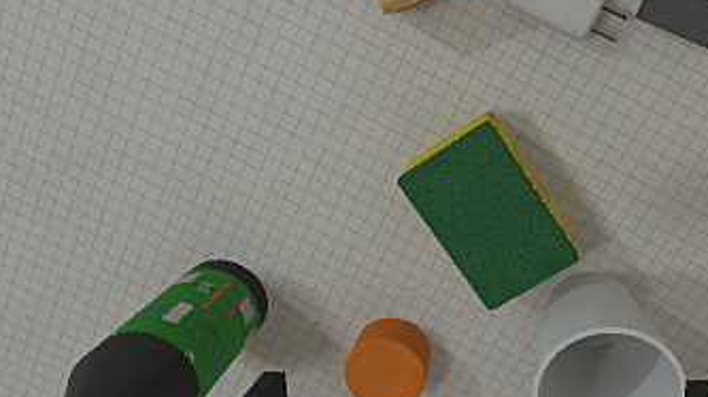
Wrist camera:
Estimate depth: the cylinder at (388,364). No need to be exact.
15 inches
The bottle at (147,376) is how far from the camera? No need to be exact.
13 inches
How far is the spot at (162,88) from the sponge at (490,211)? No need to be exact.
8 inches
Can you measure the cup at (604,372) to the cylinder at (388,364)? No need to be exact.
5 inches
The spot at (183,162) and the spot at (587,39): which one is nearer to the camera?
the spot at (587,39)
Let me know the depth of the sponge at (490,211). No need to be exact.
13 inches
